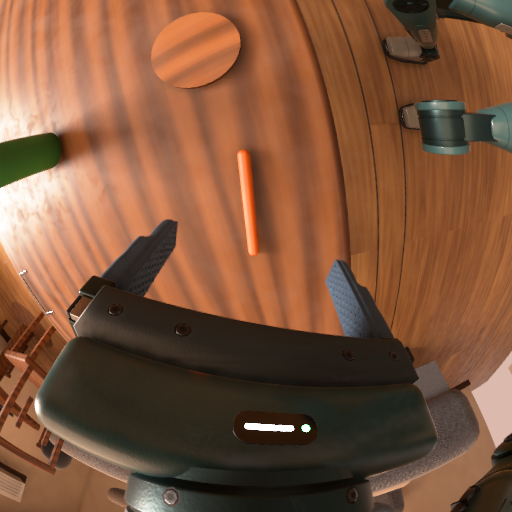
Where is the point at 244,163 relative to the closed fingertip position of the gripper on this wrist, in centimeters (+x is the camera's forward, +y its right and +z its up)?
(7.2, -1.2, 9.5)

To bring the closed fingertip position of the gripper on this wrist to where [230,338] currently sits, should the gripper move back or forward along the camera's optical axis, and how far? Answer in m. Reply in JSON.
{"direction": "back", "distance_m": 0.094}

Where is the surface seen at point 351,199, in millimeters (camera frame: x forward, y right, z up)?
(729, 335, 198)

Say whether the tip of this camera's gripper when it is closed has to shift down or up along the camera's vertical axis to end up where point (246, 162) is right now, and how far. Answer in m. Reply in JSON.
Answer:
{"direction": "up", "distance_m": 0.096}

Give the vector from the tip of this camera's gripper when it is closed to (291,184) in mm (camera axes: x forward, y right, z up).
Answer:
(95, 40, 79)

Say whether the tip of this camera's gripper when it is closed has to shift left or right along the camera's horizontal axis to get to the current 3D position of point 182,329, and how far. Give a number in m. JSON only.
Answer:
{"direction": "left", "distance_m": 0.020}

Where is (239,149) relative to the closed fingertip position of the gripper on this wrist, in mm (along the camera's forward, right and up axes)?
(76, -18, 114)

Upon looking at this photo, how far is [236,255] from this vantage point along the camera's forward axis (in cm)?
29.5

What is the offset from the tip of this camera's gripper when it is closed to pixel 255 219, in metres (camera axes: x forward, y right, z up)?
(0.107, -0.001, 0.040)

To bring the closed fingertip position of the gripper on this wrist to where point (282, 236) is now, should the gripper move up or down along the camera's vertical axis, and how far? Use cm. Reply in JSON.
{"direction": "up", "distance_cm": 2.2}

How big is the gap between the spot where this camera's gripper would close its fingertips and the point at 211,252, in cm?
15.3

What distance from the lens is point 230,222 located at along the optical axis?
10.72 inches

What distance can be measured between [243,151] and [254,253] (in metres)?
0.122

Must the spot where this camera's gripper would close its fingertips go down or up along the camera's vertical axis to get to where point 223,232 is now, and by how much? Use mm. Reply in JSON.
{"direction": "up", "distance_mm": 27}

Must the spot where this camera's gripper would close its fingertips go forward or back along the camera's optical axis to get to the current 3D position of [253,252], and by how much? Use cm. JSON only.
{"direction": "forward", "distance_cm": 12.5}

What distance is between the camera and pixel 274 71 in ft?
0.601

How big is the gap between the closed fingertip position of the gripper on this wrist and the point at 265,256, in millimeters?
143

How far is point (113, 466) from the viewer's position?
27.50 inches
